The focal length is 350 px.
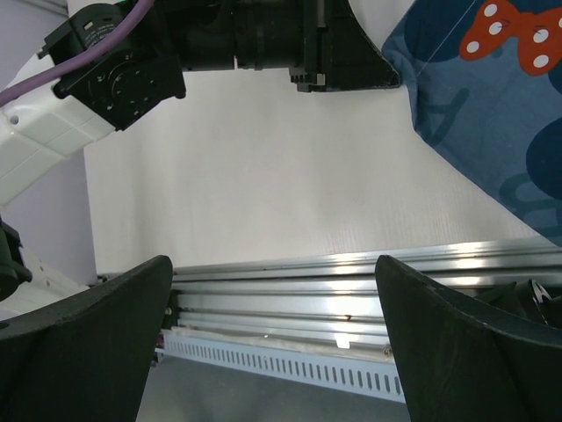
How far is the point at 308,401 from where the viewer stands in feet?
1.402

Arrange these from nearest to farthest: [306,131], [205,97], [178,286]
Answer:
[306,131], [205,97], [178,286]

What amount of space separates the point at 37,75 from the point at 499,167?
369 millimetres

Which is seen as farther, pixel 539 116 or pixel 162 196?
pixel 162 196

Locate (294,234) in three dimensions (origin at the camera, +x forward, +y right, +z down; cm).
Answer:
(43.2, 1.7, 2.5)

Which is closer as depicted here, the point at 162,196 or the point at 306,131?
the point at 306,131

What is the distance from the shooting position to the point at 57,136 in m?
0.263

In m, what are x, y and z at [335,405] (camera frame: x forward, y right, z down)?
(0.402, 0.065, 0.226)

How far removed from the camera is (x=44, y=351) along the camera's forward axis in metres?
0.068

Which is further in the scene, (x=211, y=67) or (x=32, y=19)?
(x=32, y=19)

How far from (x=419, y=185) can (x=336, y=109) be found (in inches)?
4.94

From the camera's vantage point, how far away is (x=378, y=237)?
1.189 ft

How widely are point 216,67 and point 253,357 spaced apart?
38.1cm

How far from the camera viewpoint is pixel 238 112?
482 millimetres

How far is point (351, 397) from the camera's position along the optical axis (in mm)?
388

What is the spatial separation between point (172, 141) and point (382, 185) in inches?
15.10

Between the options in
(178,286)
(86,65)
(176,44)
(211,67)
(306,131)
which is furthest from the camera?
(178,286)

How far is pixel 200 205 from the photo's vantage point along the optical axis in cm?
54.9

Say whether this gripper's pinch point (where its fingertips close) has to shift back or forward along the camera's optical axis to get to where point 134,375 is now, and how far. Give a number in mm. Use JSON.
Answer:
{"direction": "back", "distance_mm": 38}

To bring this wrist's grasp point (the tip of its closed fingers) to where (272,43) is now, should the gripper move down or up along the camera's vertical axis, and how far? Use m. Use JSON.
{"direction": "up", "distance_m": 0.161}

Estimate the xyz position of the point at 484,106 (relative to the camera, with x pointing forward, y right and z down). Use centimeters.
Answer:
(29.5, 17.6, -9.3)

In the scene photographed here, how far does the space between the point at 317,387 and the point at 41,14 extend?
1.078 meters

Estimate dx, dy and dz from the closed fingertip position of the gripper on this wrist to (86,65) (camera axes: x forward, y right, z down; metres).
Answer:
(0.091, -0.133, -0.125)

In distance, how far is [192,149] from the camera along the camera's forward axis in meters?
0.552

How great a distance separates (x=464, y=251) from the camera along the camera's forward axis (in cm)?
31.1

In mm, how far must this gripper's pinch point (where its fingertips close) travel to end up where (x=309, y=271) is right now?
281

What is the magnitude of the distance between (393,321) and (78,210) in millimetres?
935
